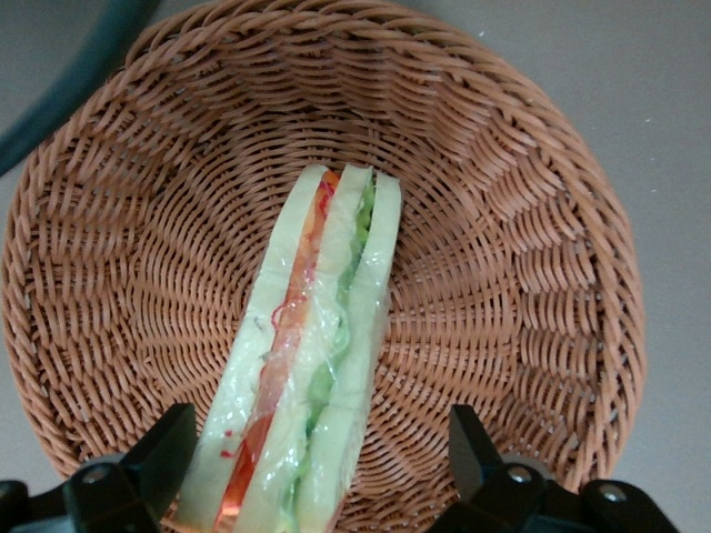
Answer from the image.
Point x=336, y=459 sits 13.7 cm from the camera.
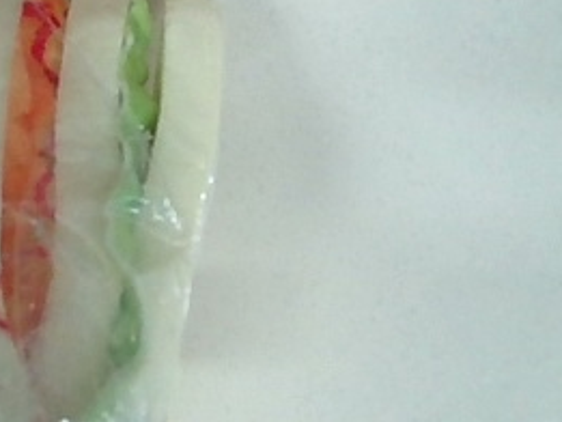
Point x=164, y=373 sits 12.3 cm from the camera.
